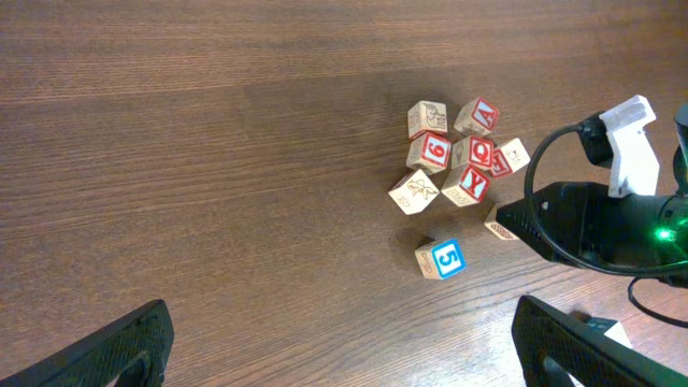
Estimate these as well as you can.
Query: Left or right: which way must the jaws travel to line up with the tan cube near <414, 191>?
Result: right
Query: How far should the end effector advance along its axis to be level with the tan cube near <414, 191>?
Result: ~226 millimeters
